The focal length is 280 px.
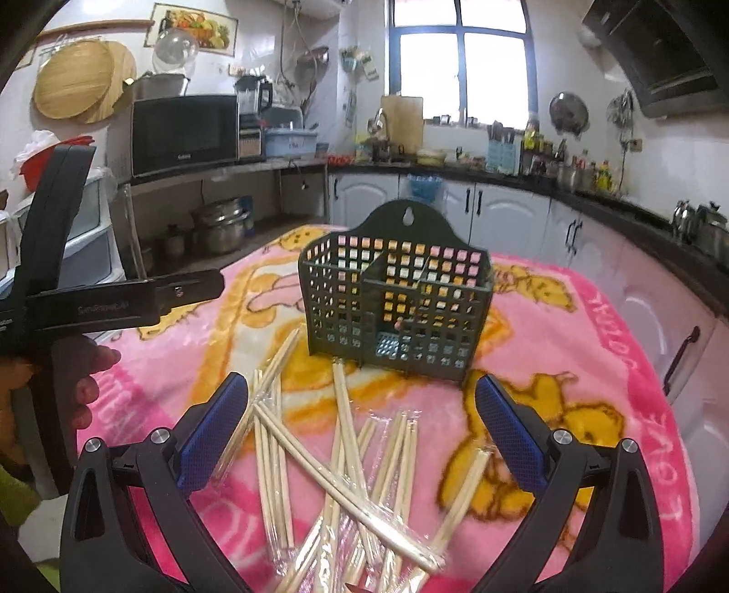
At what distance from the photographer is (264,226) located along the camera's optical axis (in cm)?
144.7

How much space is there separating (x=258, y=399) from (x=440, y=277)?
0.221 meters

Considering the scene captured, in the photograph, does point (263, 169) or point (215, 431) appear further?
point (263, 169)

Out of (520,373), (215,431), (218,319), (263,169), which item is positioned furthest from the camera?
(263,169)

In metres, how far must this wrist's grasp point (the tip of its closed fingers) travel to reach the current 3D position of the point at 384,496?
0.107

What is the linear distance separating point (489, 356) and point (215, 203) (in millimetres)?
1166

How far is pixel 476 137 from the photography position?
1568 mm

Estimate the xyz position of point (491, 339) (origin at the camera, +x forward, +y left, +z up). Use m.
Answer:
(0.325, -0.163, -0.050)

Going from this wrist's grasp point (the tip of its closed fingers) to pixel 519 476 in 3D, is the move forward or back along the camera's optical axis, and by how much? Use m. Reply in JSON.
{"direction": "back", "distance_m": 0.067}

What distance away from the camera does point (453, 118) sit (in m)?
1.623

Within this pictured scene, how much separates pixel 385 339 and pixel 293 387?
0.357 feet

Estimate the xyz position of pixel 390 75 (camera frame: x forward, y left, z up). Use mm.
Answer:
(1630, -220, 1719)

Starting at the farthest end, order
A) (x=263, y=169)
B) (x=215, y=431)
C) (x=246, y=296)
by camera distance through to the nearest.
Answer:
(x=263, y=169), (x=246, y=296), (x=215, y=431)

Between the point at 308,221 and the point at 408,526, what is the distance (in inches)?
62.31

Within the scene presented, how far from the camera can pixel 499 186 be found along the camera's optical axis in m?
1.202

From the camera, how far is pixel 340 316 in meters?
0.276

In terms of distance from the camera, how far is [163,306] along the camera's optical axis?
0.403 ft

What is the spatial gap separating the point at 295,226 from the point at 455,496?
1.449 metres

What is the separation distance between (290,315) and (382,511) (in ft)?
0.924

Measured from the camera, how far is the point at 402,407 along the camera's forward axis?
239mm

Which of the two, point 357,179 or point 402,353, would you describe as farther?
point 357,179

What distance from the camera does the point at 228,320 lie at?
36.2cm

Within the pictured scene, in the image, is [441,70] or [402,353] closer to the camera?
[402,353]

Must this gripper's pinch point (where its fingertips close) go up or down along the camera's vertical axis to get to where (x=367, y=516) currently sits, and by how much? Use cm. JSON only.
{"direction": "down", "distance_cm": 9.9}

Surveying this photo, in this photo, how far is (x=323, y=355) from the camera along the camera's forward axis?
304 millimetres

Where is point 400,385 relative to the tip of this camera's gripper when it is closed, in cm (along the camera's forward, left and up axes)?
(13.5, -3.7, -4.7)

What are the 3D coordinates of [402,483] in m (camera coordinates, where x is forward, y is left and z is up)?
(0.169, -0.029, -0.133)
